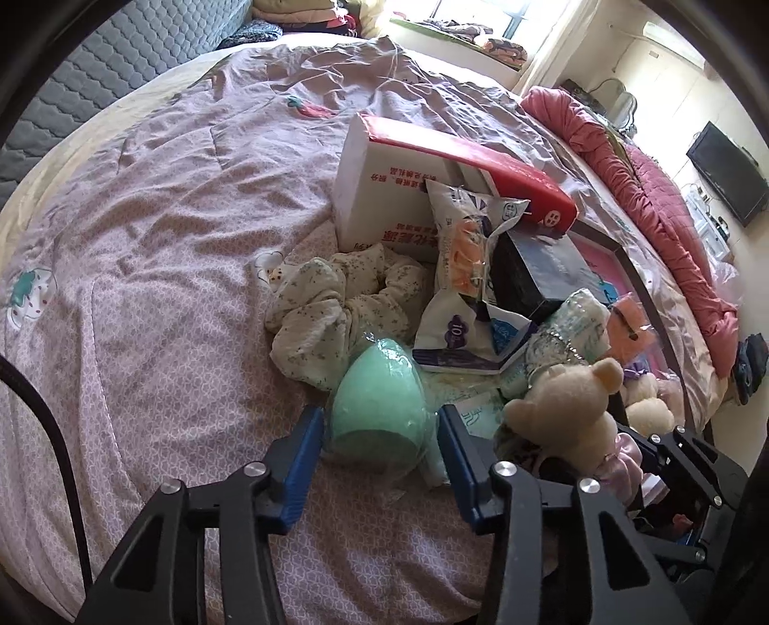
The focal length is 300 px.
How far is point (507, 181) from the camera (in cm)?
16.5
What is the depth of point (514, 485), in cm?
6.7
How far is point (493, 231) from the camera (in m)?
0.156
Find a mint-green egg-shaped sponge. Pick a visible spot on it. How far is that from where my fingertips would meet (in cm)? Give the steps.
Where the fingertips would meet: pixel (381, 413), depth ≈ 13.1 cm
Mint-green egg-shaped sponge: pixel (378, 426), depth ≈ 10.9 cm
Forward = object depth - fingertip depth = 10.9 - 13.1 = -2.2 cm
Right of the fingertips ≈ -0.1 cm
Down from the fingertips ≈ 0.0 cm
Total distance = √(forward² + right² + down²) = √((-2.2)² + (-0.1)² + 0.0²) = 2.2 cm
